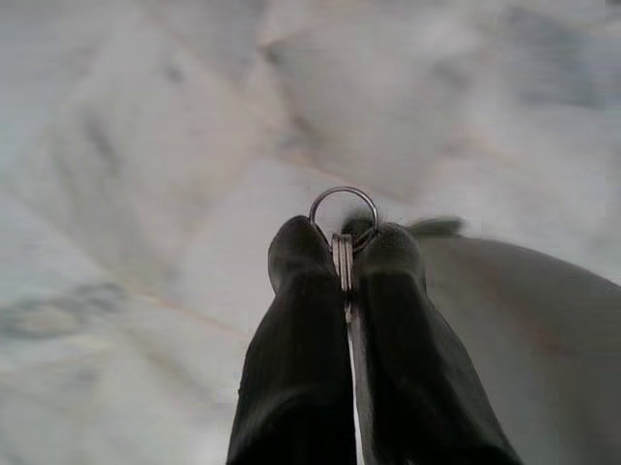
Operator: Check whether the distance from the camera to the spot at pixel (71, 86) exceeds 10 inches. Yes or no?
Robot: yes
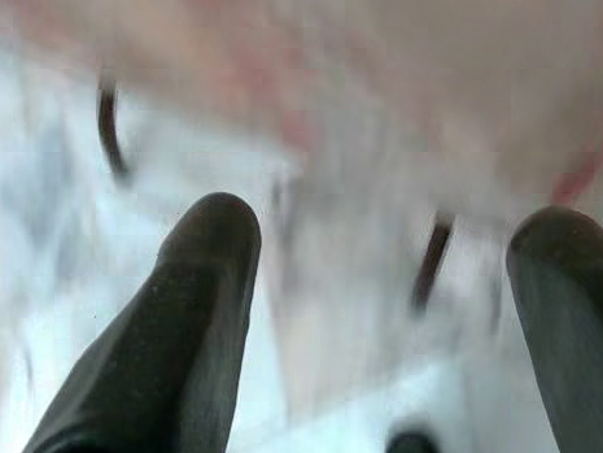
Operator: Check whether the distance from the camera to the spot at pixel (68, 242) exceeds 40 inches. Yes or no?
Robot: no
